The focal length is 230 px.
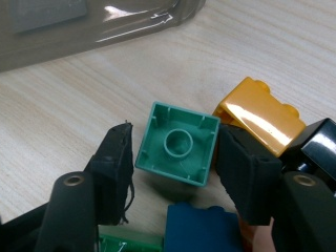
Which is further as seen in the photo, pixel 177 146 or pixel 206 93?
pixel 206 93

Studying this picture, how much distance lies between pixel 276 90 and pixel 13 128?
154 millimetres

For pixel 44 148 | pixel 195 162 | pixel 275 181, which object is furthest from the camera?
pixel 44 148

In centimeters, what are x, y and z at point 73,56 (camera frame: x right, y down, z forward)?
(-5.9, -4.4, 13.9)

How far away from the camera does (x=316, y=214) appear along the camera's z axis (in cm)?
5.4

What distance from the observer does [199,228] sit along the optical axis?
0.098 m

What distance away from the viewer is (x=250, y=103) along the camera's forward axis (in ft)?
0.279

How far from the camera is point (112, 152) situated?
0.075 metres

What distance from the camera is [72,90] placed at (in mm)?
134

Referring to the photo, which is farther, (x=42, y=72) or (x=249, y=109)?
(x=42, y=72)

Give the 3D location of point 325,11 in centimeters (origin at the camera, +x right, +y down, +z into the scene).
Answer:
(9.7, -7.1, 14.6)

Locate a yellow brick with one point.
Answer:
(260, 115)

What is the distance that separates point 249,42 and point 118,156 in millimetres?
112

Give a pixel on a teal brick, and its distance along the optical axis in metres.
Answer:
[175, 143], 0.099 metres

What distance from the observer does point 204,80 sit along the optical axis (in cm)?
13.5

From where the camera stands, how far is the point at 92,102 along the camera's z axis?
13.2cm

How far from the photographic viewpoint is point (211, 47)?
0.460 feet

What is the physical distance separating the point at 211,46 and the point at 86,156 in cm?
9.8

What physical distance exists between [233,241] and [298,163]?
0.038m
